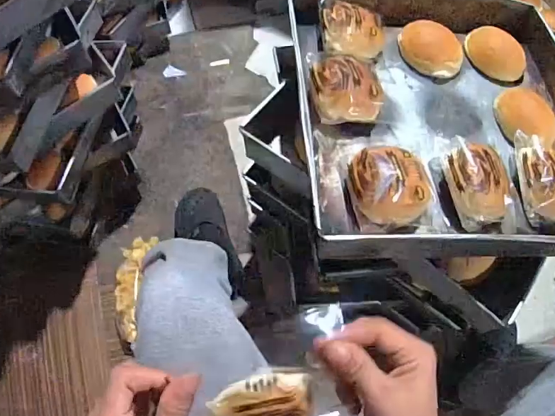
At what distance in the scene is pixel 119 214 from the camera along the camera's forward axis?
1066mm

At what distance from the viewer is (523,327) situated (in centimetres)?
90.7

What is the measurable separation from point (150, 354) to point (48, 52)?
0.559 m

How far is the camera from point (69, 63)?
0.711m

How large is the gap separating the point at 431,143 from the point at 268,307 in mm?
596

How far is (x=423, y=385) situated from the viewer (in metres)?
0.301

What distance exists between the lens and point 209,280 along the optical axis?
0.527 meters

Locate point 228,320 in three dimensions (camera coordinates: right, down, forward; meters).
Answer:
(-0.055, 0.127, 0.481)

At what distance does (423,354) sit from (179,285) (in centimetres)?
28.0

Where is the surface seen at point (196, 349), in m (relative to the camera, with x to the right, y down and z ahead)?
(-0.082, 0.144, 0.424)

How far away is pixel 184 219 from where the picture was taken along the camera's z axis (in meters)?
0.999

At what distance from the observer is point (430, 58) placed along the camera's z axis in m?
0.564

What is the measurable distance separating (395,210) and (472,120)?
0.213 m

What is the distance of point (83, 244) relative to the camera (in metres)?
0.997

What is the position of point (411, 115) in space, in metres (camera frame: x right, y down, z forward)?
(0.177, -0.127, 0.552)

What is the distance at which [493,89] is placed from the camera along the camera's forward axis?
580mm
